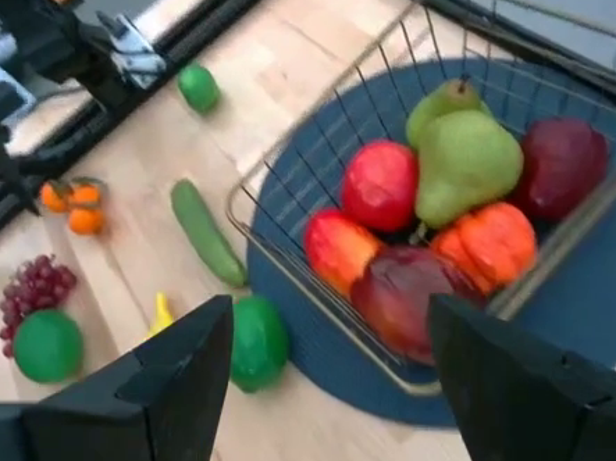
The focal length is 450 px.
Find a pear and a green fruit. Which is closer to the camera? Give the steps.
Pear: pixel (470, 150), depth ≈ 33.6 cm
Green fruit: pixel (260, 349), depth ≈ 38.6 cm
Depths: 33.6 < 38.6
Answer: pear
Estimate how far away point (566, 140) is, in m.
0.352
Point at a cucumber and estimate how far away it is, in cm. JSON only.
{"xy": [195, 218], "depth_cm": 49.9}
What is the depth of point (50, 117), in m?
0.720
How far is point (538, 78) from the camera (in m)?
0.444
